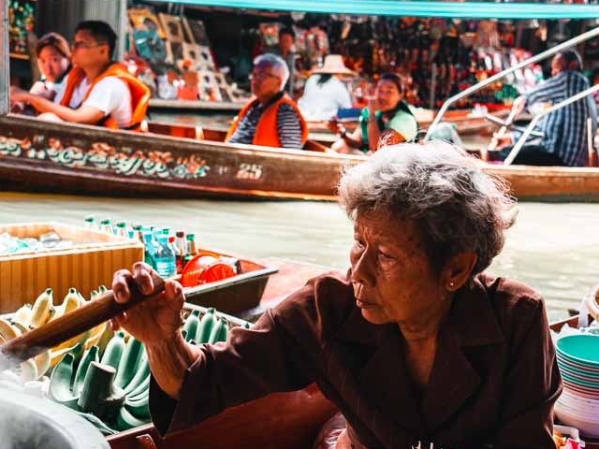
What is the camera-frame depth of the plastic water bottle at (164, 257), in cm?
420.3
